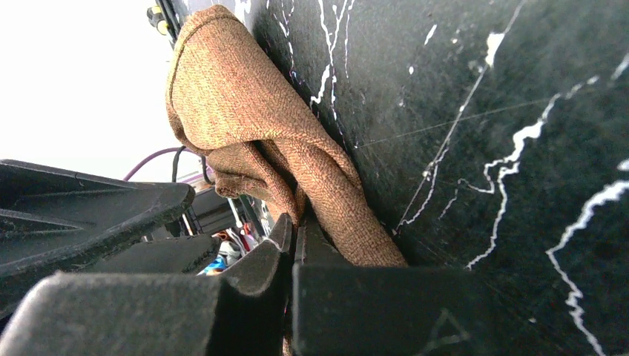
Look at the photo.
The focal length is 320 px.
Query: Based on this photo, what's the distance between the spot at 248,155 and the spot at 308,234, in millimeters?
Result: ~39 mm
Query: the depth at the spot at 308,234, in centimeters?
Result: The spot at 308,234 sits about 11.1 cm away.
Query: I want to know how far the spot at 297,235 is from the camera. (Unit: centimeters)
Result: I'd say 12.4 cm.
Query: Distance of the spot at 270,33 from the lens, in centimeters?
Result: About 12.2 cm.
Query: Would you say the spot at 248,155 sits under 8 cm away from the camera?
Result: no
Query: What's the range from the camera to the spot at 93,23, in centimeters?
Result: The depth is 45.3 cm.
